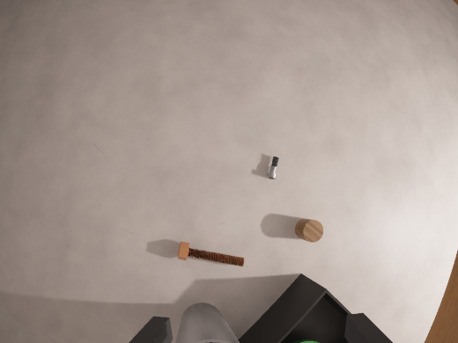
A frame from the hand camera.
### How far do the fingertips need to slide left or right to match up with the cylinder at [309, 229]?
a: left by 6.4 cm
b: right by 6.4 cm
b

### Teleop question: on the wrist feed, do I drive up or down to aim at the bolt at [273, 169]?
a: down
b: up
b

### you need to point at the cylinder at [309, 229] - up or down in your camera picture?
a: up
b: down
a

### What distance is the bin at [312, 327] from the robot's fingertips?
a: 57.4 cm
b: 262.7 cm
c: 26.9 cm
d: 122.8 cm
c

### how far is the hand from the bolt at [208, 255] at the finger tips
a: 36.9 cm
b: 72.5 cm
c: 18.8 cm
c

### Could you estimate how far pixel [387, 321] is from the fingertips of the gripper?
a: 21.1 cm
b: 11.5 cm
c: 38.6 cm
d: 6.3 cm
c

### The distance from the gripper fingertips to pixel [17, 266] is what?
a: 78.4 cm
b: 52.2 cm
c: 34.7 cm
c

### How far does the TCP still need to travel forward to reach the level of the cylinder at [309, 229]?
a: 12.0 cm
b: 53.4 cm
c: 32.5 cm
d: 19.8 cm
d

